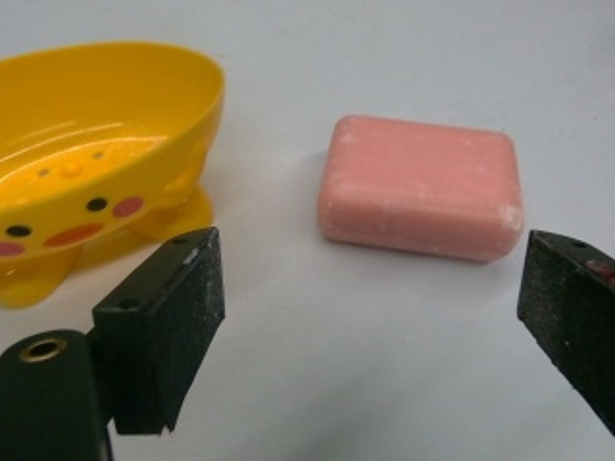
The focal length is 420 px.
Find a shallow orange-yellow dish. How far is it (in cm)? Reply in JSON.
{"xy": [72, 129], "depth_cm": 16.4}
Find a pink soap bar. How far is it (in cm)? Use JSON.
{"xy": [419, 194], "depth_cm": 15.4}
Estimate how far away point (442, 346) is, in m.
0.15
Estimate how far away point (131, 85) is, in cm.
16.5
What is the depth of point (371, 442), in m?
0.13
